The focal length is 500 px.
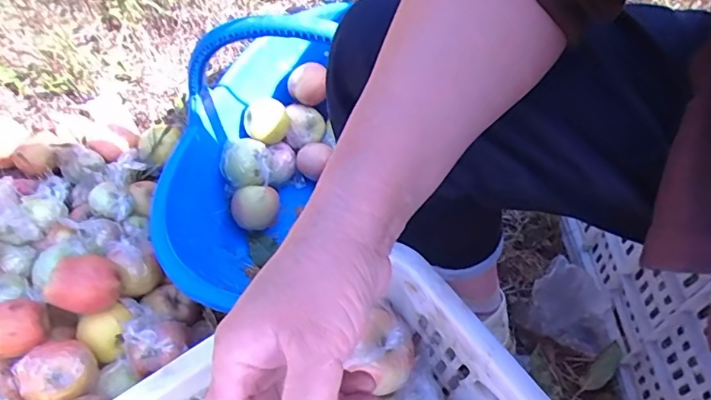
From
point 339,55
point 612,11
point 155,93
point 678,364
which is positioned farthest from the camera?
point 155,93

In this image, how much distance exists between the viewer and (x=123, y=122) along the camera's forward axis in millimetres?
848

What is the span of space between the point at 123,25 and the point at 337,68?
73.2cm

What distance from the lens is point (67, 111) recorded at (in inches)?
34.03

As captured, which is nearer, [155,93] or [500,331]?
[500,331]

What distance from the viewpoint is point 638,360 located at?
1.968 ft

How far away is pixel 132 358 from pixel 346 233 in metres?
0.455

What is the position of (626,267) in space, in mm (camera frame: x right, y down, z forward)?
(336, 84, 624)

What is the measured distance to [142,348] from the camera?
56.5 centimetres

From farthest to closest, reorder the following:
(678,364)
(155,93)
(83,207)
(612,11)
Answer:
1. (155,93)
2. (83,207)
3. (678,364)
4. (612,11)

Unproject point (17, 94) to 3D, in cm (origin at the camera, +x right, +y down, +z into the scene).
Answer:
(-60.3, -18.8, 89.6)

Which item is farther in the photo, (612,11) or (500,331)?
(500,331)

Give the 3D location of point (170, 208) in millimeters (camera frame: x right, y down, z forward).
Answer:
(-223, 11, 607)

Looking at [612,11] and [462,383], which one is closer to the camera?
[612,11]

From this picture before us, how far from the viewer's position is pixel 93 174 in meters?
0.757

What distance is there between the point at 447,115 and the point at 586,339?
0.544 meters

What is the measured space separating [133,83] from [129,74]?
36 millimetres

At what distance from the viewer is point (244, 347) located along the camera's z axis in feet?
0.715

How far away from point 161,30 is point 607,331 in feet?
3.050

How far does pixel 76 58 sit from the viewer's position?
86.5 cm

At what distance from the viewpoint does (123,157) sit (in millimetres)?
738

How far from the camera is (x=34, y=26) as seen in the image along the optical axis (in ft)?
3.059

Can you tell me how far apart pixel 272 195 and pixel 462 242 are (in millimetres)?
320
